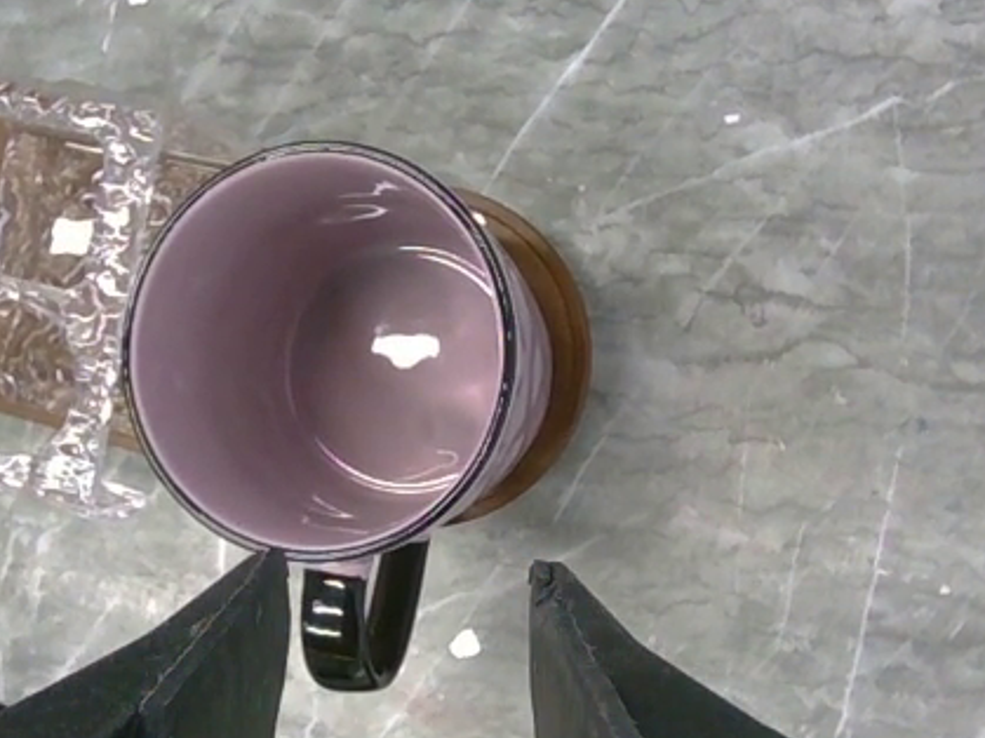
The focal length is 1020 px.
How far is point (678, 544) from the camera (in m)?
0.314
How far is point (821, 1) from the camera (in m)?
0.297
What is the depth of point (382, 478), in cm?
29.7
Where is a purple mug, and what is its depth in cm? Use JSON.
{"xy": [337, 334], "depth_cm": 29.9}
